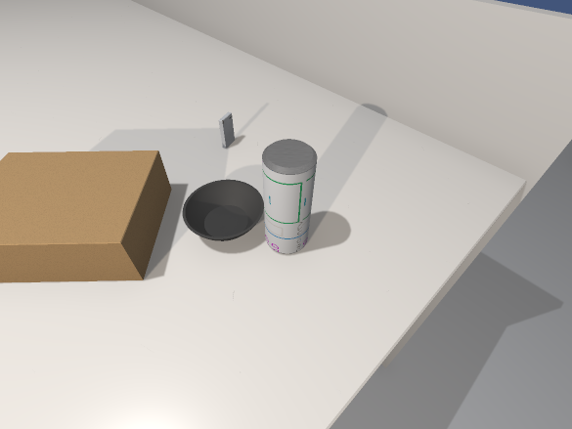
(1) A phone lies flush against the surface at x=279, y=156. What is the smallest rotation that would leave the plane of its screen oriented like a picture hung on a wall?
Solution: 90 deg
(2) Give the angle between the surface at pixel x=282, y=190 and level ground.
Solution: 90 deg
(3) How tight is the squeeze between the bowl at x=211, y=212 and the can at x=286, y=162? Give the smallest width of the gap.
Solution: 5 millimeters
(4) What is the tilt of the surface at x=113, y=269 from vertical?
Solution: 0 deg
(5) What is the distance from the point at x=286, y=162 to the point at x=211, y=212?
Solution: 169 millimeters
